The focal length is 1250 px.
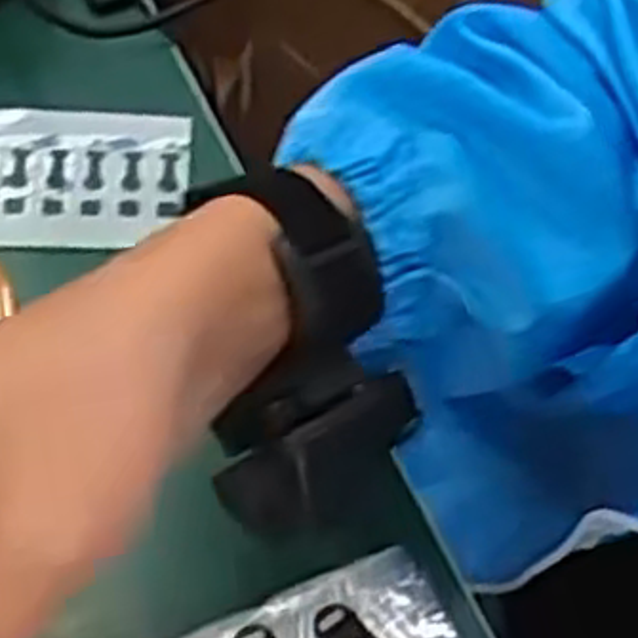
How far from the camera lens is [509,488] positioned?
532 mm

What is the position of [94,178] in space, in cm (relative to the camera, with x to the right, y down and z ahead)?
(-9.8, -6.1, 53.8)

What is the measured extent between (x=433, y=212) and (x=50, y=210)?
228 mm

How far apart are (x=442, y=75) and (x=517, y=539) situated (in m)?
0.214

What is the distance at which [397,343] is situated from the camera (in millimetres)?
374

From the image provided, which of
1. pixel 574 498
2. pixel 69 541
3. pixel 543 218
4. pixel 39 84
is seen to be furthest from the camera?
pixel 39 84

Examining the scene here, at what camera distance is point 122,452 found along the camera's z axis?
0.940ft

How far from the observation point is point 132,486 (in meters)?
0.286

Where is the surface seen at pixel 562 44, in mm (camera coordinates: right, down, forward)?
(79, -89, 411)

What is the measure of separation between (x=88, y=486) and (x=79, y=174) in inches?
11.03

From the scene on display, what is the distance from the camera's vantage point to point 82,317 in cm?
29.9

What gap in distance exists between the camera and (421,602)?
1.373ft

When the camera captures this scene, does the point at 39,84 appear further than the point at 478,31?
Yes

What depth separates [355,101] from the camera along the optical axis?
367 millimetres

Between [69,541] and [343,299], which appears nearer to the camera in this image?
[69,541]

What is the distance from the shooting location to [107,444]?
28.6 centimetres

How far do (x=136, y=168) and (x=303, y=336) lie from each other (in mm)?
226

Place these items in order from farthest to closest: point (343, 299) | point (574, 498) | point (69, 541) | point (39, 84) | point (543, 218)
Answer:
1. point (39, 84)
2. point (574, 498)
3. point (543, 218)
4. point (343, 299)
5. point (69, 541)

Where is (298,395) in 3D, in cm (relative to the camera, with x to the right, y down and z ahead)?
(-0.6, 2.1, 34.7)

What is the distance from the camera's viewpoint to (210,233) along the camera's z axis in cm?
32.0

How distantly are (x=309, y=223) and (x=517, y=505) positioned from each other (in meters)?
0.229

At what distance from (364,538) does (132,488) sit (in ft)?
0.526

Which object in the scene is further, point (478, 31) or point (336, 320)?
point (478, 31)
